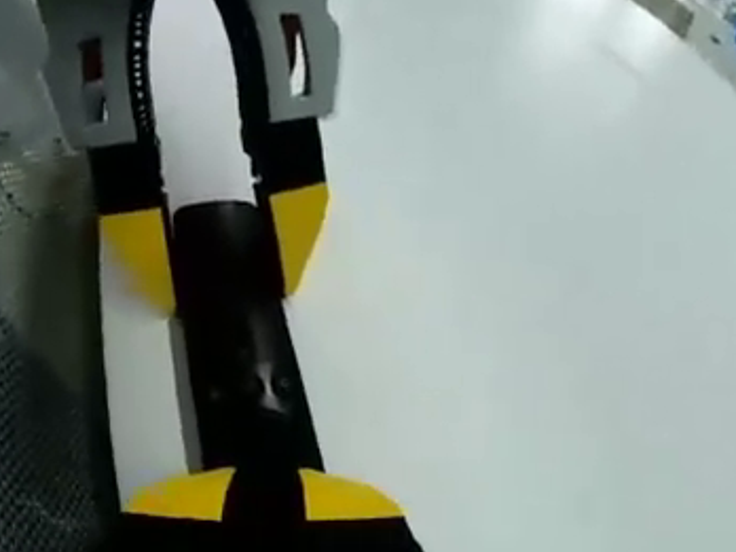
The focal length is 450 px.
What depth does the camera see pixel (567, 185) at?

26.8 centimeters

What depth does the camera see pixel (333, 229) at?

20.4 centimeters

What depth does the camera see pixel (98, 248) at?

17.9 centimeters

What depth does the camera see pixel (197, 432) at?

14.0 centimeters

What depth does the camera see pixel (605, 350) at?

20.2 centimeters

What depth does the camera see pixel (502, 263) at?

21.6 centimeters

